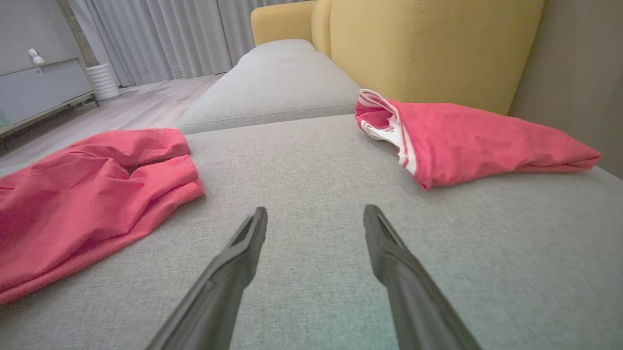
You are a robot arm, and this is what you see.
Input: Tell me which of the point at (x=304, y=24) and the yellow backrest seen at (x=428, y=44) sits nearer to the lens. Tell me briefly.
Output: The yellow backrest seen at (x=428, y=44).
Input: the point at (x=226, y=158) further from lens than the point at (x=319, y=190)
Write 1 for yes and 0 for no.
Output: 1
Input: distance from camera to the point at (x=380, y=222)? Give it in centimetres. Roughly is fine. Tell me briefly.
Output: Estimated at 9 cm.
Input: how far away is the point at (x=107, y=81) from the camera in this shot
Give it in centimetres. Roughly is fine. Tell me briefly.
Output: 277 cm or so.
